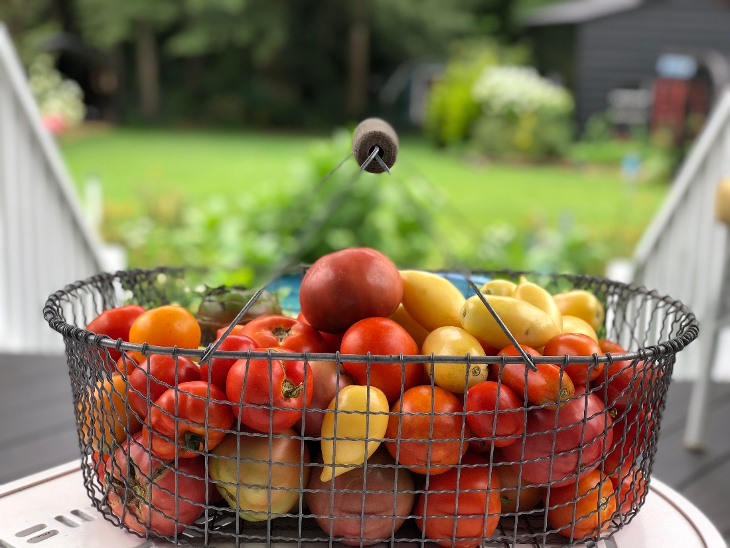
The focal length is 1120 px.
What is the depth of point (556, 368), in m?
0.702
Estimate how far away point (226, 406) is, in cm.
69.9
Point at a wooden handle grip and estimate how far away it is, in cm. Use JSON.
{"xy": [373, 139], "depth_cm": 73.5}
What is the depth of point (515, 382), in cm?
70.5
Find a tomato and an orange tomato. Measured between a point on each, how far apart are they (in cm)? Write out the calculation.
Tomato: pixel (350, 289), depth ≈ 75.9 cm
Orange tomato: pixel (166, 329), depth ≈ 75.4 cm
Offset in the image plane ≈ 12.6 cm
Depth offset = 75.9 − 75.4 = 0.5 cm
Straight-line distance = √(offset in the image plane² + depth offset²) = √(12.6² + 0.5²) = 12.6 cm
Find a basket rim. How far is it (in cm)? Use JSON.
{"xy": [341, 357], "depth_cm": 66.7}
